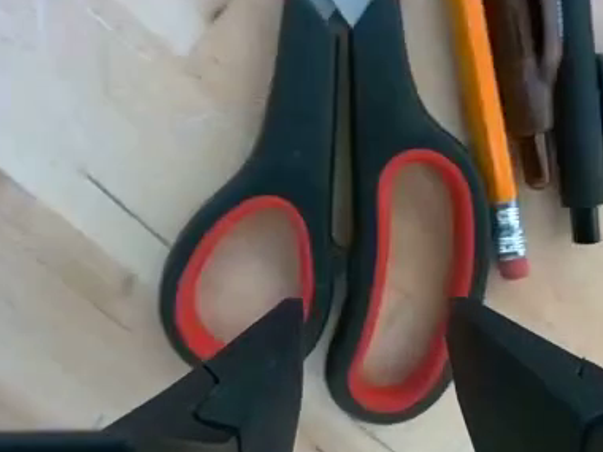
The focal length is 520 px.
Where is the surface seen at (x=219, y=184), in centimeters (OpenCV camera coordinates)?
(-1.9, -1.0, 12.3)

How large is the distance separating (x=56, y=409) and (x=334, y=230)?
0.085 metres

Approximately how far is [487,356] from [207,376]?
45 millimetres

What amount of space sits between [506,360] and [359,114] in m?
0.062

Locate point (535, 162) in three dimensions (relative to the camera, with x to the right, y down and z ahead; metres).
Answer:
(0.054, -0.015, 0.116)

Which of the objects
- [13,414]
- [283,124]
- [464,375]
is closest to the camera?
[464,375]

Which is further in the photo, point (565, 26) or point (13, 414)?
point (13, 414)

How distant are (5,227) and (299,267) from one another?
2.76 inches

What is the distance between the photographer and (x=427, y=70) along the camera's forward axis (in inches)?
4.59

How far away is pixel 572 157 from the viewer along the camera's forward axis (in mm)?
113

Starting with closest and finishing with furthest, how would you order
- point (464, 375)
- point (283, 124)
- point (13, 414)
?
1. point (464, 375)
2. point (283, 124)
3. point (13, 414)

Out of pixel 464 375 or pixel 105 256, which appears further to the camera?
pixel 105 256

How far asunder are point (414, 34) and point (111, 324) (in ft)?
0.328

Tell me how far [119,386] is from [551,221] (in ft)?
0.380

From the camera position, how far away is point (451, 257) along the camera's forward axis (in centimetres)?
12.4

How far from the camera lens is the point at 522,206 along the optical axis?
0.122 meters

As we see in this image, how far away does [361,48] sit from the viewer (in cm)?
11.3

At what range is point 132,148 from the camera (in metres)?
0.122

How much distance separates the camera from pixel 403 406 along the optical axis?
0.126 metres

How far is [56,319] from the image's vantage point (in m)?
0.131

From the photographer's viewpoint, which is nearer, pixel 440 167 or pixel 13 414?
pixel 440 167

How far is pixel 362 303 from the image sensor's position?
12.1 centimetres

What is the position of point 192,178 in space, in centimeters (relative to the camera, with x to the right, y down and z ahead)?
(-2.5, -1.1, 12.3)
